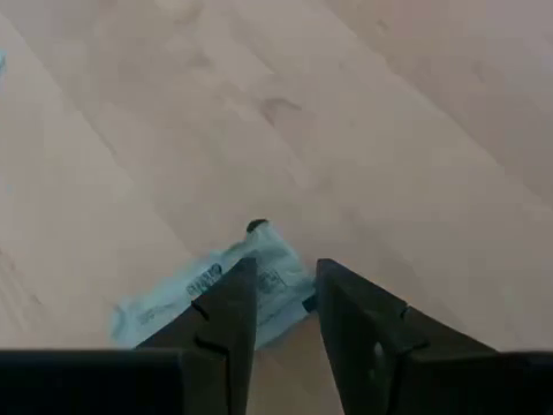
The sachet seen at [280, 277] lies at roughly 11.1 cm from the camera.
To face the sachet seen at [280, 277] head-on, the hand should translate 0.1 cm left and 0.2 cm down.
